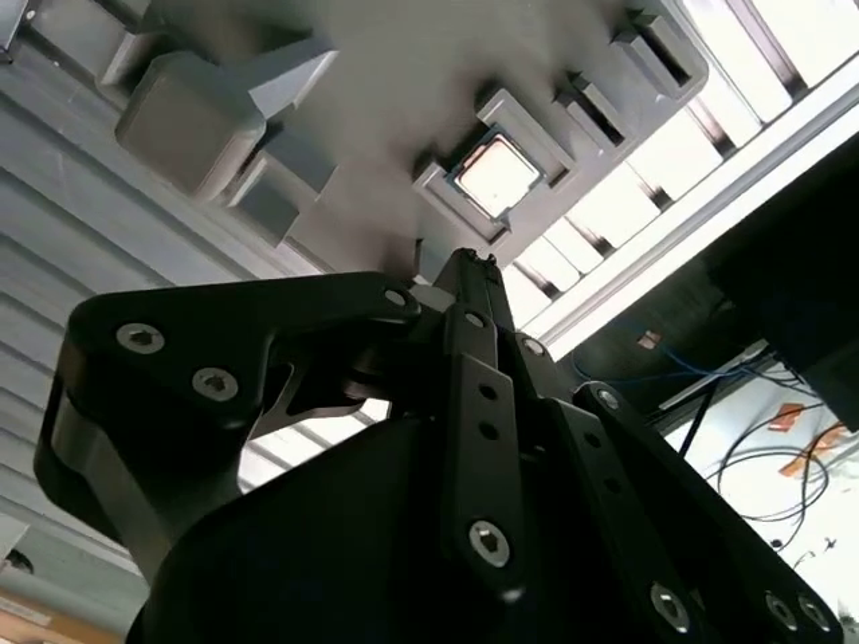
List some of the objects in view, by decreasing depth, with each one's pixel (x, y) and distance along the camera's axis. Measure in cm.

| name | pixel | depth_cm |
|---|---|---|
| black cable | [795, 511] | 147.5 |
| square metallic chip | [495, 175] | 26.7 |
| gray plastic block | [584, 102] | 24.0 |
| gray plastic block | [666, 59] | 23.2 |
| gray plastic block | [185, 121] | 13.4 |

